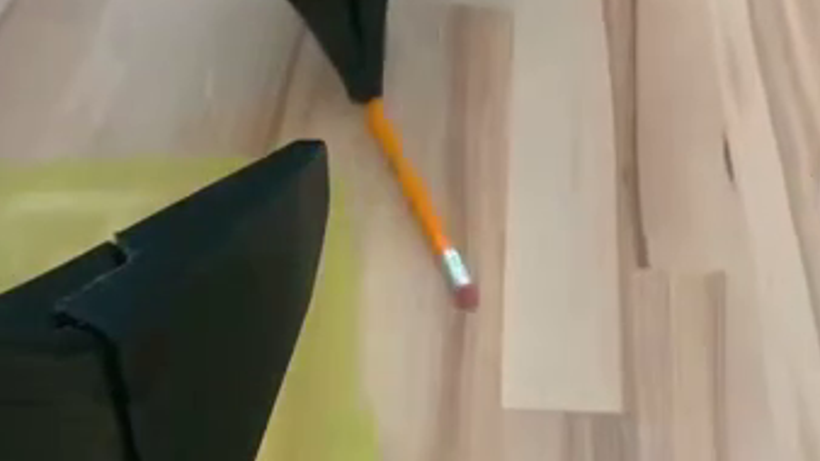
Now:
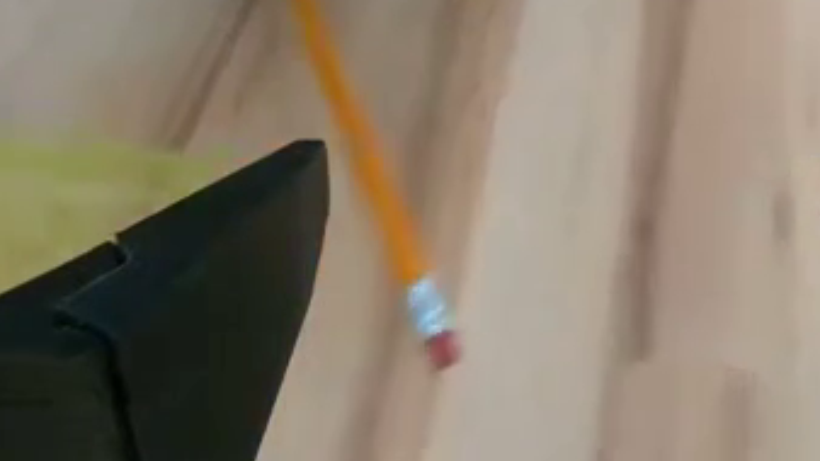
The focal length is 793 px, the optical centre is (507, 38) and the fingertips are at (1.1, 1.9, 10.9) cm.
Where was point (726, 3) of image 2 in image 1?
[663, 12]
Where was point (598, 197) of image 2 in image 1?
[592, 159]
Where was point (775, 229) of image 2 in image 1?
[726, 169]
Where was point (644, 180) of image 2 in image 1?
[624, 142]
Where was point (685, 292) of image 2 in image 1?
[667, 218]
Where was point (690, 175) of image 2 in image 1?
[657, 136]
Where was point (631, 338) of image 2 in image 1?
[634, 252]
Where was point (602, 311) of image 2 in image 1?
[609, 238]
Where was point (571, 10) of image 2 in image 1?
[548, 28]
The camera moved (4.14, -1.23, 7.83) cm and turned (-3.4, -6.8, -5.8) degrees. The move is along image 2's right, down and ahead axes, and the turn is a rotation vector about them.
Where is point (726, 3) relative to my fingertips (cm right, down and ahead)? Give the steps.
In image 1: (663, 12)
Lens distortion: small
Corrected for the turn = (663, 12) rotated by (3.4, 6.8, 5.8) degrees = (768, -15)
Shift in x = 768 - 726 = 42 px
Pixels from centre = 768 - 507 = 261 px
Depth = (focal length · move right - pixels from centre · move ahead) / shift = (793 · 4.14 - 261 · 7.83) / 42 = (3283.02 - 2043.63) / 42 = 1239.39 / 42 = 29.5 cm
Right of the camera = (x - centre x) · depth / focal length = (726 - 507) · 29.5 / 793 = 8.1 cm
Down from the camera = (y - centre y) · depth / focal length = (3 - 38) · 29.5 / 793 = -1.3 cm
Offset = (right, down, depth) - fingertips = (8.1, -1.3, 29.5) - (1.1, 1.9, 10.9) = (7.0, -3.2, 18.6) cm
Between the fingers? no
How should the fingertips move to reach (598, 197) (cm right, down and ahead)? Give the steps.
In image 1: (592, 159)
Lens distortion: small
Corrected for the turn = (592, 159) rotated by (3.4, 6.8, 5.8) degrees = (677, 126)
Shift in x = 677 - 598 = 79 px
Pixels from centre = 677 - 507 = 170 px
Depth = (focal length · move right - pixels from centre · move ahead) / shift = (793 · 4.14 - 170 · 7.83) / 79 = (3283.02 - 1331.1) / 79 = 1951.92 / 79 = 24.7 cm
Right of the camera = (x - centre x) · depth / focal length = (598 - 507) · 24.7 / 793 = 2.8 cm
Down from the camera = (y - centre y) · depth / focal length = (197 - 38) · 24.7 / 793 = 5.0 cm
Offset = (right, down, depth) - fingertips = (2.8, 5.0, 24.7) - (1.1, 1.9, 10.9) = (1.7, 3.1, 13.8) cm
Between the fingers? no
